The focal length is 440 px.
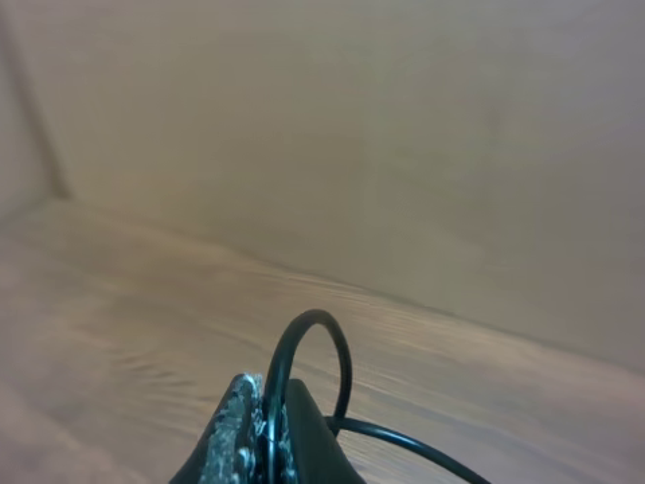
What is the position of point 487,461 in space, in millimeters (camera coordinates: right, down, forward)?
(170, 230, 472)

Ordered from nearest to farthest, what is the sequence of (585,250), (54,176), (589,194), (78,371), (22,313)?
(589,194), (585,250), (78,371), (22,313), (54,176)

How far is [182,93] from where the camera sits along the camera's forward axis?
2.074 feet

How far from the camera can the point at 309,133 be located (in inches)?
22.78

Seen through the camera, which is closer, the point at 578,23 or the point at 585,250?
the point at 578,23

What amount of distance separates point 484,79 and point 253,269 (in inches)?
17.33

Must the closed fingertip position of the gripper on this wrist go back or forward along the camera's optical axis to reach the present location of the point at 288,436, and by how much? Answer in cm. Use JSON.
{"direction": "back", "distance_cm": 2.7}

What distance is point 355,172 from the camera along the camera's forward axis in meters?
0.583

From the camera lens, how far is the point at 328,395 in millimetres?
533

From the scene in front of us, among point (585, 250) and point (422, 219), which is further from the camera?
point (422, 219)

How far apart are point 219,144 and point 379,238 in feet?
0.915

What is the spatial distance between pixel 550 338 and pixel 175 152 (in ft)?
2.016

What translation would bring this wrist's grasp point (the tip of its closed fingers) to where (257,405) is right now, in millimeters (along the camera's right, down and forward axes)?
(-2, -5, -16)

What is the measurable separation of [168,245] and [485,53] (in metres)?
0.593

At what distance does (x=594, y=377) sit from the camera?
55.6cm

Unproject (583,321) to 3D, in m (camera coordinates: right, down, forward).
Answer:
(0.318, 0.098, 0.564)

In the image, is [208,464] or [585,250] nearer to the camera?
[208,464]

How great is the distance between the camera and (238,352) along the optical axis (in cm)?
58.5

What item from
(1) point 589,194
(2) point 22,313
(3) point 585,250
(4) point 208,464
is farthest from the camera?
(2) point 22,313

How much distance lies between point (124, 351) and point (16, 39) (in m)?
0.608

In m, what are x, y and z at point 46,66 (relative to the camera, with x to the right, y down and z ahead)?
(-0.497, -0.316, 0.732)

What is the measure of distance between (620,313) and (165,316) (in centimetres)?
59.0

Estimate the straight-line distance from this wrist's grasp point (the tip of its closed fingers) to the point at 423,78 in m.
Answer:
0.458

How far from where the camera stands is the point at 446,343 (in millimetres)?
599

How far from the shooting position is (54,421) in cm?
50.0

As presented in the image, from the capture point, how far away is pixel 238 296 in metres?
0.673

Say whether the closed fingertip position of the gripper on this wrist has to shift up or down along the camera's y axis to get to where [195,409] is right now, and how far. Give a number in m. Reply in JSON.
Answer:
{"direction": "down", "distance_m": 0.169}
